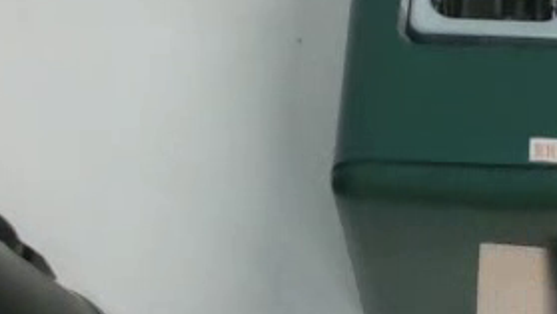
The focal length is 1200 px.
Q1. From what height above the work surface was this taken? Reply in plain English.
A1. The camera is at 0.419m.

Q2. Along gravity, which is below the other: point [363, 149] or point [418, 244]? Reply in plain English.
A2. Point [418, 244] is lower.

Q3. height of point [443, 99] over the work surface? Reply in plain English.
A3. Its height is 0.153m.

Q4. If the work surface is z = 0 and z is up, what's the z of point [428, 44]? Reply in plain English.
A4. It's 0.153m up.

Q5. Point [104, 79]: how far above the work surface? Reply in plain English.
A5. Its height is 0.000m.

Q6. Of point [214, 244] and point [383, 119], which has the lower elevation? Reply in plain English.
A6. Point [214, 244] is lower.

